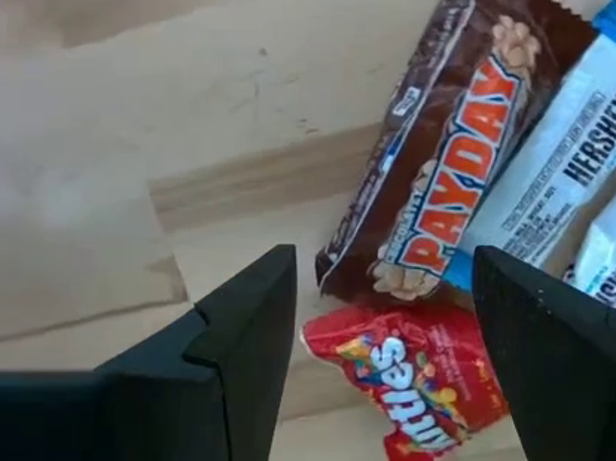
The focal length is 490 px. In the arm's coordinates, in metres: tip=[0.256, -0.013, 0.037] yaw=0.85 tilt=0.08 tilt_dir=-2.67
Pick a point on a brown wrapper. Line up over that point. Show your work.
Brown wrapper: at (500, 45)
Where the gripper would land: (396, 236)
Error right in the image ≈ 0.024 m
Error up in the image ≈ 0.048 m
Image right, in the arm's axes = (cos(yaw), sin(yaw)) = (cos(0.85), sin(0.85)) = (0.660, 0.751)
Image up, in the arm's axes = (-sin(yaw), cos(yaw)) = (-0.751, 0.660)
Move = error right · image right + error up · image up = 0.024 · (0.660, 0.751) + 0.048 · (-0.751, 0.660) = (-0.020, 0.050) m
New position = tip + move = (0.256, -0.013) + (-0.020, 0.050) = (0.236, 0.037) m
Distance to move = √((-0.020)² + 0.050²) = 0.054 m
Lined up already (within 0.02 m)? 0.054 ≥ 0.02, so no
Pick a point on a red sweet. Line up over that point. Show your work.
Red sweet: at (408, 351)
Where the gripper would land: (396, 236)
Error right in the image ≈ 0.005 m
Error up in the image ≈ -0.039 m
Image right, in the arm's axes = (cos(yaw), sin(yaw)) = (cos(0.85), sin(0.85)) = (0.660, 0.751)
Image up, in the arm's axes = (-sin(yaw), cos(yaw)) = (-0.751, 0.660)
Move = error right · image right + error up · image up = 0.005 · (0.660, 0.751) + (-0.039) · (-0.751, 0.660) = (0.033, -0.022) m
New position = tip + move = (0.256, -0.013) + (0.033, -0.022) = (0.289, -0.035) m
Distance to move = √(0.033² + (-0.022)²) = 0.040 m
Lined up already (within 0.02 m)? 0.040 ≥ 0.02, so no
